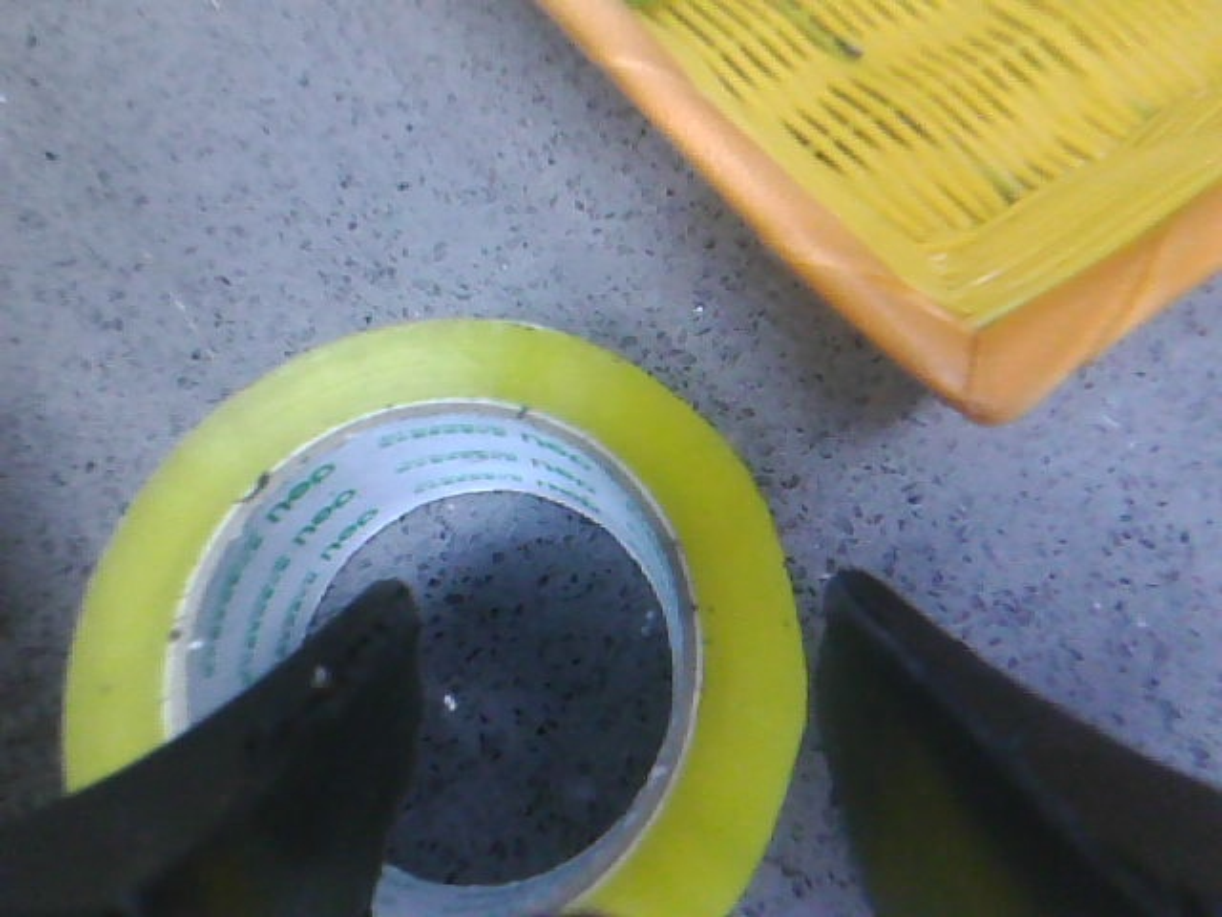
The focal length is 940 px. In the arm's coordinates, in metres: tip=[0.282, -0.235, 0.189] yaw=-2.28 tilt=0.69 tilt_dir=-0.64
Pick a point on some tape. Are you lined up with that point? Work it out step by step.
Tape: at (388, 421)
Going straight down, the gripper lands at: (616, 710)
Offset right in the image ≈ -0.040 m
Offset up in the image ≈ 0.045 m
Image right, in the arm's axes = (cos(yaw), sin(yaw)) = (cos(-2.28), sin(-2.28)) = (-0.651, -0.759)
Image up, in the arm's axes = (-sin(yaw), cos(yaw)) = (0.759, -0.651)
Move = offset right × image right + offset up × image up = -0.040 × (-0.651, -0.759) + 0.045 × (0.759, -0.651) = (0.060, 0.001) m
Target = tip + move = (0.282, -0.235) + (0.060, 0.001) = (0.342, -0.234) m
Distance to move = √(0.060² + 0.001²) = 0.060 m
Lined up (within 0.02 m)? 0.060 ≥ 0.02, so no
